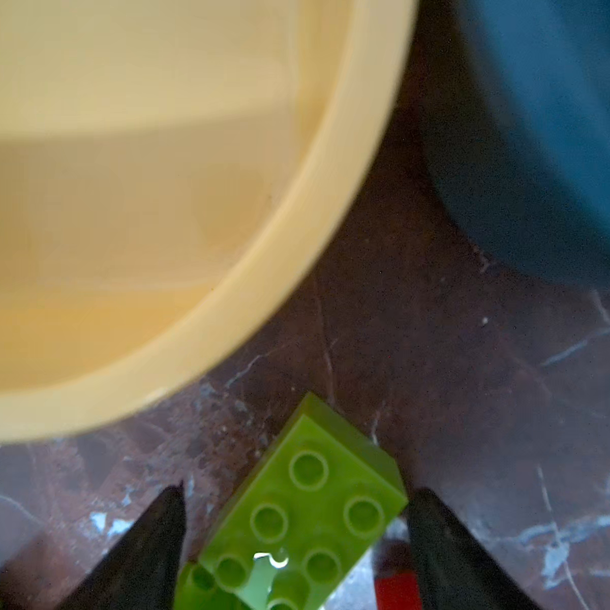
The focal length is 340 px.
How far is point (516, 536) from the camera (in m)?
0.098
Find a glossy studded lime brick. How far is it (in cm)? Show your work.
Position in the image: (313, 507)
Edge pixels: (248, 477), (358, 559)
Size in the image = √((358 − 248)² + (559 − 477)²) = 137 px
True size ≈ 3.2 cm
Distance = focal length × true size / size in the image = 340 × 3.2 / 137 = 7.9 cm
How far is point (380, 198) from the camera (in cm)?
9.7
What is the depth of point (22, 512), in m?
0.119
